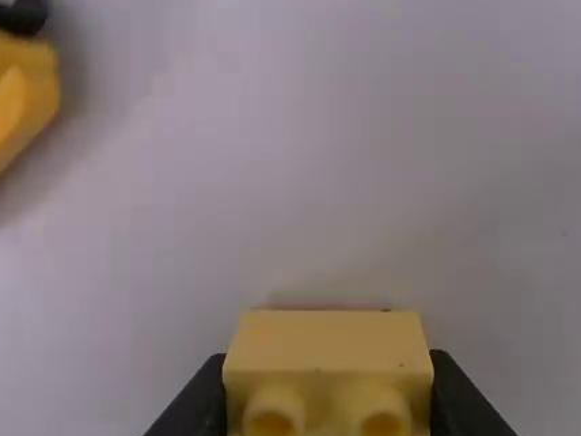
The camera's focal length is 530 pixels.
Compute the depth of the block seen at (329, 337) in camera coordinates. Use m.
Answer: 0.085 m
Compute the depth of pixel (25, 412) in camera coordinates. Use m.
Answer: 0.115 m
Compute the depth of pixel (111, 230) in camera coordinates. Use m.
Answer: 0.101 m
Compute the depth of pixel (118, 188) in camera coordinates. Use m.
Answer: 0.099 m
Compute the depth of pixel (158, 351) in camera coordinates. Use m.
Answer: 0.107 m
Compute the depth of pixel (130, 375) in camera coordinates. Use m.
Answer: 0.109 m
